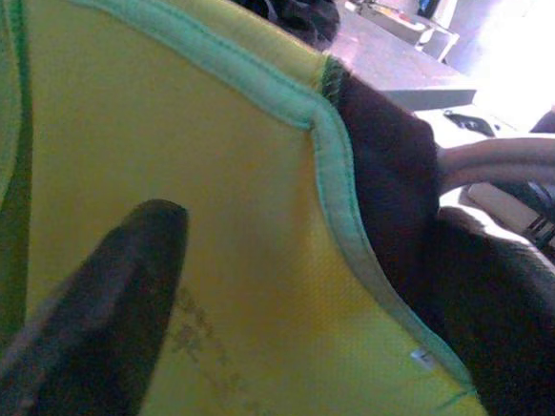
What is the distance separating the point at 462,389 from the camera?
9.3 cm

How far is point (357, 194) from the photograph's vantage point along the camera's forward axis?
84 mm

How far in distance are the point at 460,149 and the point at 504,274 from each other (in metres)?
0.031

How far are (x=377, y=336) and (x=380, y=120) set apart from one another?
2.06 inches

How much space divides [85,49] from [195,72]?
0.042 meters

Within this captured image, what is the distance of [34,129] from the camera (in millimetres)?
135

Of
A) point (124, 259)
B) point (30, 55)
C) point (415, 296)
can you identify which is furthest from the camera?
point (30, 55)

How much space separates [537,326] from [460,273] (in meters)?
0.021

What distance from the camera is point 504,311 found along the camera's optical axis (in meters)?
0.068

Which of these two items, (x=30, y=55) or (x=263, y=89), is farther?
(x=30, y=55)

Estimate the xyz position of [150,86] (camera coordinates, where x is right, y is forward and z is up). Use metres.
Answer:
(-0.034, 0.104, 0.033)

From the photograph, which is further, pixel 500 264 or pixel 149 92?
pixel 149 92

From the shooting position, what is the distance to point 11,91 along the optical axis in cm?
12.9

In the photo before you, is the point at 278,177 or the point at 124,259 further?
the point at 278,177

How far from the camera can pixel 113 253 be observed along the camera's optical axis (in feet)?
0.225

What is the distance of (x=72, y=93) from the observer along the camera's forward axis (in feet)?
0.400

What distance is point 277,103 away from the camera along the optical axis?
8.4 centimetres

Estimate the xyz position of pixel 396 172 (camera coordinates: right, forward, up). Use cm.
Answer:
(2.5, 8.3, 0.8)

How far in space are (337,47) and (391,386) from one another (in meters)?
0.622

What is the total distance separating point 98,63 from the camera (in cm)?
11.2

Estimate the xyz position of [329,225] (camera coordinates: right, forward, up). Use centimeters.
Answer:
(1.2, 8.7, -0.4)

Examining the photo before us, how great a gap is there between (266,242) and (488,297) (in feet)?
0.165

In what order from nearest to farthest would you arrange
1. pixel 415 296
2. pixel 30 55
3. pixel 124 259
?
pixel 124 259 → pixel 415 296 → pixel 30 55
